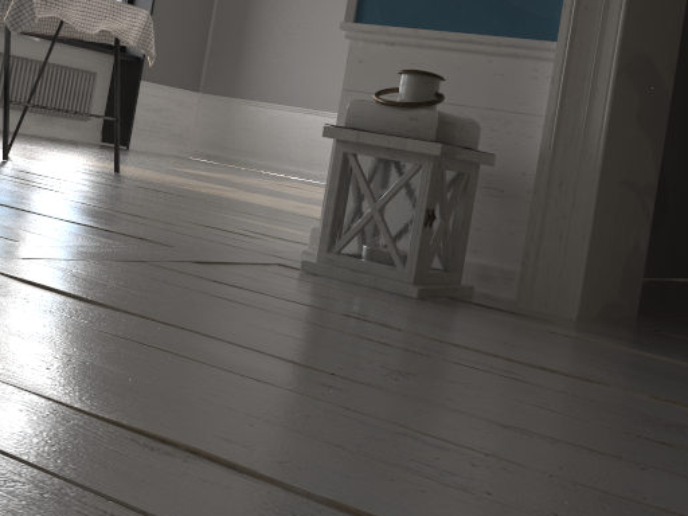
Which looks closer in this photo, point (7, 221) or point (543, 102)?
point (7, 221)

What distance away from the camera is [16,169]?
441 cm

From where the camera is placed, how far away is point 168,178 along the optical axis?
5.94 meters

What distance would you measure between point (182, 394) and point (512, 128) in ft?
5.54

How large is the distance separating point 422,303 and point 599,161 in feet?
1.73

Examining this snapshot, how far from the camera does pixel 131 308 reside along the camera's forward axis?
1.70m

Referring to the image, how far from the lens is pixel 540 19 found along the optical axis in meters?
2.72

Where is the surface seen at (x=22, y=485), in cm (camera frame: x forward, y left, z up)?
(85, 23, -16)

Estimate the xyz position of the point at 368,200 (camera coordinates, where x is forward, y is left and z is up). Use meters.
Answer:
(2.57, -0.05, 0.12)

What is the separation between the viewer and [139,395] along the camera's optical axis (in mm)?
1177

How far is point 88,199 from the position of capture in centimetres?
357

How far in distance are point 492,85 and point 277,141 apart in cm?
758

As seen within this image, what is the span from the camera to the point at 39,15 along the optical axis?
488 cm

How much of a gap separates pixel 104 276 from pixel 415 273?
2.51 feet

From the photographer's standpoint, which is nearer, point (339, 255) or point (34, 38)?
point (339, 255)

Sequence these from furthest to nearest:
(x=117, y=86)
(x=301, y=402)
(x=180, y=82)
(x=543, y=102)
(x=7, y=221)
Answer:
(x=180, y=82) → (x=117, y=86) → (x=543, y=102) → (x=7, y=221) → (x=301, y=402)

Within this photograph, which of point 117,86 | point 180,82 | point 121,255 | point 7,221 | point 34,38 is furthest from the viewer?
point 180,82

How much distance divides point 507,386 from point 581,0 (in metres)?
1.26

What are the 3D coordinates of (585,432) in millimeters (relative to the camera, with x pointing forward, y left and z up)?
(1438, -274, -195)

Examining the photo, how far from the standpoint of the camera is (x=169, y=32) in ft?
33.4

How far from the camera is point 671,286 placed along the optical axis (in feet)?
14.4

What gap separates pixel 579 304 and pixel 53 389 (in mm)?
1698

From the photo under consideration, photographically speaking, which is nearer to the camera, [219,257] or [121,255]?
[121,255]
